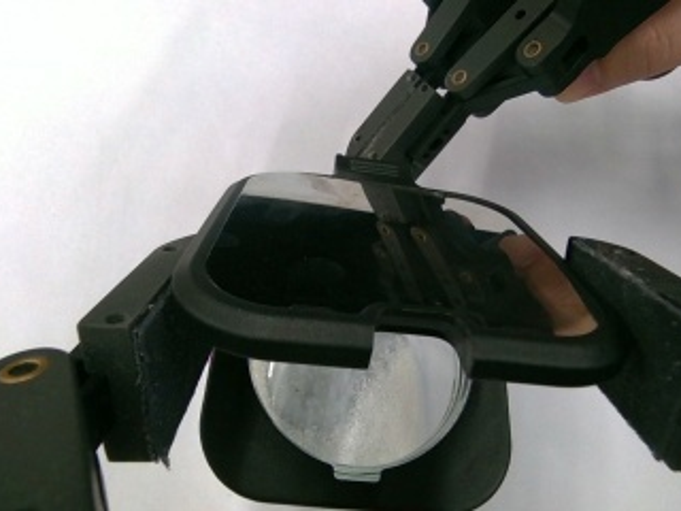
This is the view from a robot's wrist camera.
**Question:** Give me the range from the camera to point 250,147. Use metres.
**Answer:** 0.240

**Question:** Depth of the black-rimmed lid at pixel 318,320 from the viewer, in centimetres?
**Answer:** 6.9

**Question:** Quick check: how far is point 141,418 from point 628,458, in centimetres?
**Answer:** 20.4

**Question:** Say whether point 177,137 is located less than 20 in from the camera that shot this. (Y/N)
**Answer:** Y.

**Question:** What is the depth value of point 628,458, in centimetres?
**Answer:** 19.2

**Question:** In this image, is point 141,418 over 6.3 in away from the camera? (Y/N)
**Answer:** N.

